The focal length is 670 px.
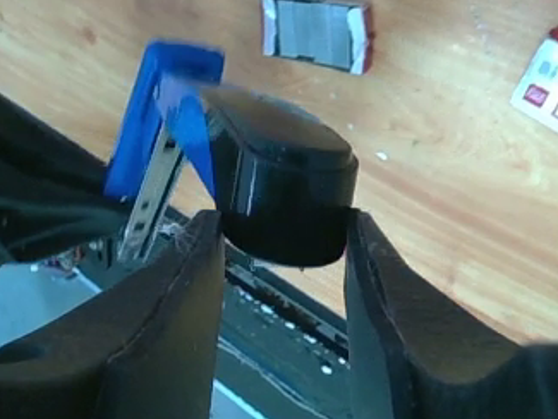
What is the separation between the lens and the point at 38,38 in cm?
58.3

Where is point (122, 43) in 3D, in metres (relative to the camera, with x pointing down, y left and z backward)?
(-0.128, 0.120, -0.509)

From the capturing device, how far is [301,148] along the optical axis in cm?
13.7

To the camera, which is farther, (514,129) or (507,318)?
(507,318)

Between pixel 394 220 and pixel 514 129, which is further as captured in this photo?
pixel 394 220

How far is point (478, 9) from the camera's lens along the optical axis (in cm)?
31.5

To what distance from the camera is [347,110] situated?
397 millimetres

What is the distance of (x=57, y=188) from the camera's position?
341 mm

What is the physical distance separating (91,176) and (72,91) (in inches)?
10.04

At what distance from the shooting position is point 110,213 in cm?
35.9

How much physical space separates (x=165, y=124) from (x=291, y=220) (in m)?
0.148

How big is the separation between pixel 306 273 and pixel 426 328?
0.404m

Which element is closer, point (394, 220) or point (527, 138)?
point (527, 138)

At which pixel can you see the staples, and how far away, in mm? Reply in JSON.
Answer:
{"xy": [316, 31], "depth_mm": 374}

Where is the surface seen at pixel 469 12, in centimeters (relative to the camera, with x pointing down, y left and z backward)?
(-9.8, -9.5, -32.0)

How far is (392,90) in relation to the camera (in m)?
0.369

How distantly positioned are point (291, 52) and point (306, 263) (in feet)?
0.897

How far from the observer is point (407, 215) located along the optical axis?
0.402 m
